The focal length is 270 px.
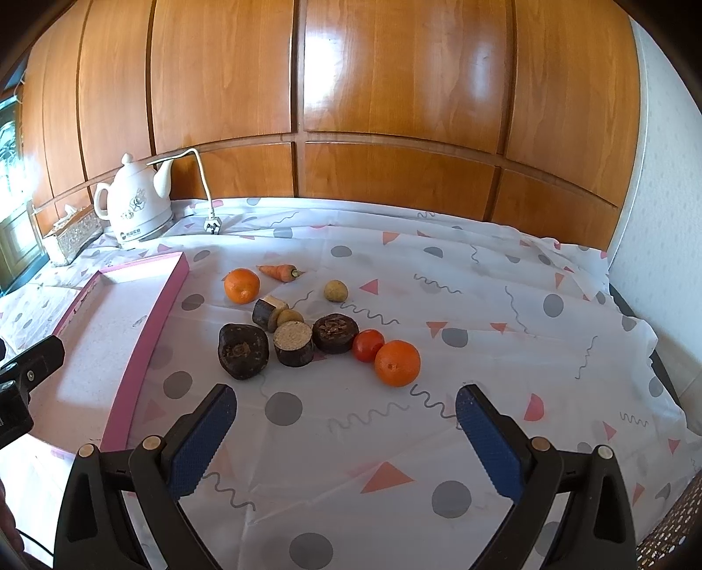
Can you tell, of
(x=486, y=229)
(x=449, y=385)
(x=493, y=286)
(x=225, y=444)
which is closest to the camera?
(x=225, y=444)

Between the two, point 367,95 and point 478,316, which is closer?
point 478,316

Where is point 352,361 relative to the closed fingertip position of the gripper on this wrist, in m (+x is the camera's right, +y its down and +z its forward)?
(0.006, 0.015, 0.114)

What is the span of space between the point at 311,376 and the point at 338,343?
38 millimetres

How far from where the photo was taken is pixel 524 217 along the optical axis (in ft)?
1.465

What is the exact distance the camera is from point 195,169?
480 mm

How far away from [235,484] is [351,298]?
230 mm

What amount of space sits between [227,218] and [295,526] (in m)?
0.529

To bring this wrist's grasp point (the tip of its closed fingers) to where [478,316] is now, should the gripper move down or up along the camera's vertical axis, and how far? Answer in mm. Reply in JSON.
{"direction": "up", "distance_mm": 23}

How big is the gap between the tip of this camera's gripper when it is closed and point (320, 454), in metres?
0.084

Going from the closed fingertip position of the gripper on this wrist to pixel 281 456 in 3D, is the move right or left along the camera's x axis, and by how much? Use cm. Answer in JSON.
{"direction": "left", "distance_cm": 4.6}

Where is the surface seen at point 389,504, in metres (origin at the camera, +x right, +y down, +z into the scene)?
(0.029, 0.132, 0.141)

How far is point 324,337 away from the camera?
0.240 m

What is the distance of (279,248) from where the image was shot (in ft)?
1.270

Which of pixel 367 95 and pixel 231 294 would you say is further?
pixel 367 95

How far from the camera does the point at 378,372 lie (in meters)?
0.215

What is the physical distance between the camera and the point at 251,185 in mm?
499

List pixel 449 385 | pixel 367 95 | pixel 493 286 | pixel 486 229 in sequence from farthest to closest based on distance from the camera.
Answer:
pixel 486 229 → pixel 367 95 → pixel 493 286 → pixel 449 385

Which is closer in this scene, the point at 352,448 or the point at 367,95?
the point at 352,448

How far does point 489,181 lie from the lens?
1.386 feet

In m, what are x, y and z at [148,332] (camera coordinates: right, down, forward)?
(-0.197, 0.027, 0.218)

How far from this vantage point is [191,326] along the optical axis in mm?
261

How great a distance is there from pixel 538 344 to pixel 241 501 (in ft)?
1.092

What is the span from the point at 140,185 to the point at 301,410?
0.519 m

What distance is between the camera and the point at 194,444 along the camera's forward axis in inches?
2.71

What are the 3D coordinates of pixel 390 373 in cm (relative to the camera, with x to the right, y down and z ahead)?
(3.6, 5.4, 20.8)
